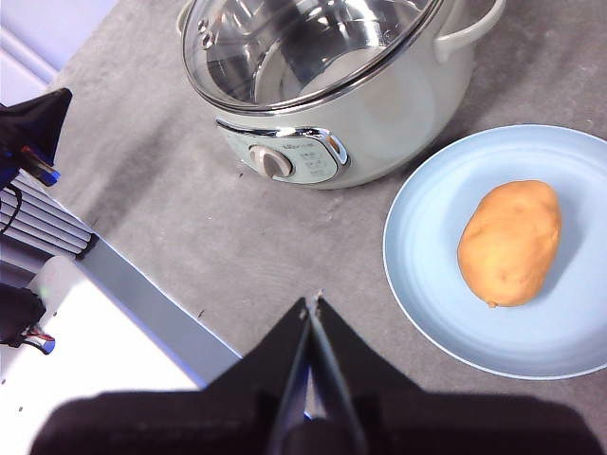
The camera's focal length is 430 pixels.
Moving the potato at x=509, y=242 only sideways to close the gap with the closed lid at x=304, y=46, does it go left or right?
Left
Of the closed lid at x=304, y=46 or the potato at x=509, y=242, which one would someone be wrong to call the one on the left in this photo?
The potato
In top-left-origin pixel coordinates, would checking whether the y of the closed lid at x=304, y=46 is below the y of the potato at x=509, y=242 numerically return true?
Yes
